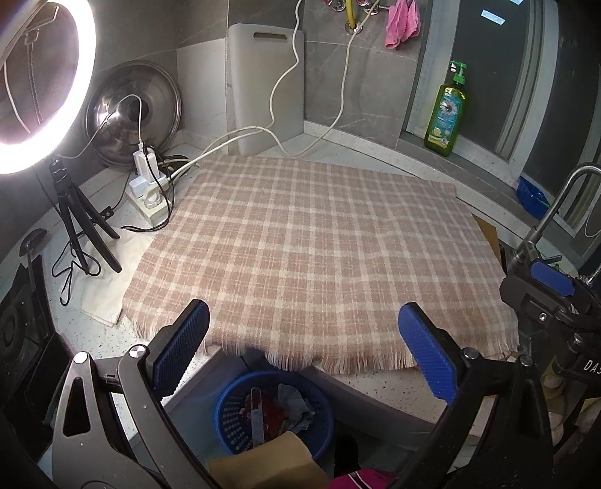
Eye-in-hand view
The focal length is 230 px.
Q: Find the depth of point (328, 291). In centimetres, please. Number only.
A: 31.3
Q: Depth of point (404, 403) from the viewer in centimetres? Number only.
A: 21.4
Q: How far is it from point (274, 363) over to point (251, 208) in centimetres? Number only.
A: 27.5
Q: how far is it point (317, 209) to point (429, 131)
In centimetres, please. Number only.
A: 42.2
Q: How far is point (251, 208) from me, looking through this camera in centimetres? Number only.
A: 42.3
